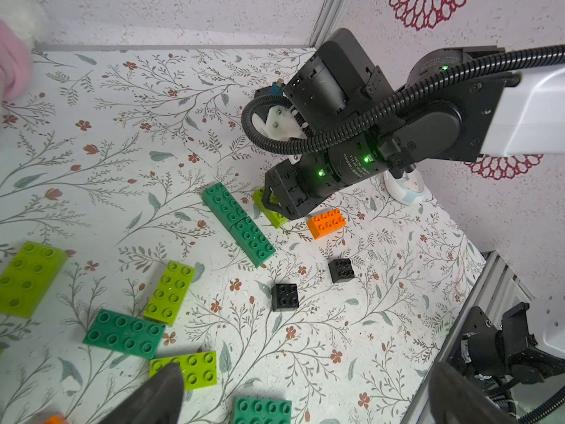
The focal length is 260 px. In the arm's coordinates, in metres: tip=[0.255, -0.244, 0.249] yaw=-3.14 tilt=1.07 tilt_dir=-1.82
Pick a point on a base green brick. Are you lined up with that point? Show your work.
Base green brick: pixel (262, 416)
Spot straight below the gripper: (217, 390)
Offset right in the picture ≈ 0.050 m
Offset up in the picture ≈ -0.023 m
Picture right, in the arm's axes = (cos(yaw), sin(yaw)) = (cos(-3.14), sin(-3.14)) = (-1.000, -0.002)
Picture up, in the arm's axes = (-sin(yaw), cos(yaw)) = (0.002, -1.000)
Move = offset right · picture right + offset up · picture up = 0.050 · (-1.000, -0.002) + (-0.023) · (0.002, -1.000) = (-0.050, 0.023) m
Goal = tip + move = (0.255, -0.244) + (-0.050, 0.023) = (0.205, -0.221) m
Length of the move = √((-0.050)² + 0.023²) = 0.055 m
Lined up (within 0.02 m)? 0.055 ≥ 0.02, so no
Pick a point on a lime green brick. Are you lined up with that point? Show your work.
Lime green brick: pixel (162, 310)
Spot straight below the gripper: (217, 390)
Offset right in the picture ≈ -0.073 m
Offset up in the picture ≈ 0.071 m
Picture right, in the arm's axes = (cos(yaw), sin(yaw)) = (cos(-3.14), sin(-3.14)) = (-1.000, -0.002)
Picture up, in the arm's axes = (-sin(yaw), cos(yaw)) = (0.002, -1.000)
Move = offset right · picture right + offset up · picture up = -0.073 · (-1.000, -0.002) + 0.071 · (0.002, -1.000) = (0.073, -0.071) m
Goal = tip + move = (0.255, -0.244) + (0.073, -0.071) = (0.328, -0.315) m
Length of the move = √(0.073² + (-0.071)²) = 0.102 m
Lined up (within 0.02 m)? 0.102 ≥ 0.02, so no
